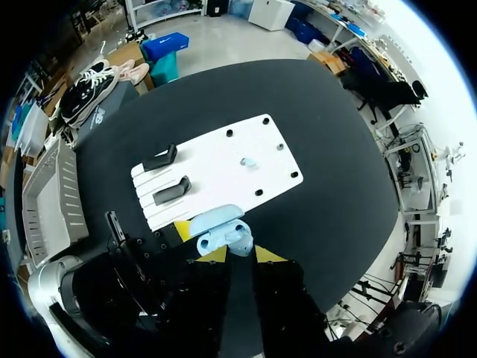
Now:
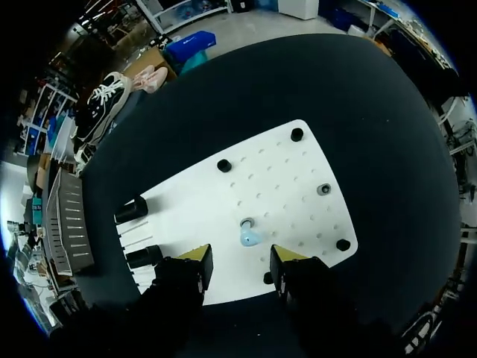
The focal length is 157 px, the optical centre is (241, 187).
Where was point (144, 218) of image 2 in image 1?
[168, 167]
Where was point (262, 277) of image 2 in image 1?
[254, 191]
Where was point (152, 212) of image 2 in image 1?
[176, 161]
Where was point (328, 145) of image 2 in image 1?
[281, 128]
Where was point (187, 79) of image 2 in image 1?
[195, 80]
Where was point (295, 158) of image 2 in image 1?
[265, 132]
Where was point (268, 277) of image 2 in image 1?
[258, 192]
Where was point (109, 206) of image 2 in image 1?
[121, 168]
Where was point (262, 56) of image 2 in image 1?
[246, 74]
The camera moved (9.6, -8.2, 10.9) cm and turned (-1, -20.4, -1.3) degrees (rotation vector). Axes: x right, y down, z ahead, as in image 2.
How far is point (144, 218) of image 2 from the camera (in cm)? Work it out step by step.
Match in image 1: (168, 167)
Lens distortion: too large to triangulate
Depth by eye ≈ 17.4 cm
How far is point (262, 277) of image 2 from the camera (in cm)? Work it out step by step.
Match in image 1: (254, 191)
Lens distortion: too large to triangulate
Depth by eye ≈ 14.1 cm
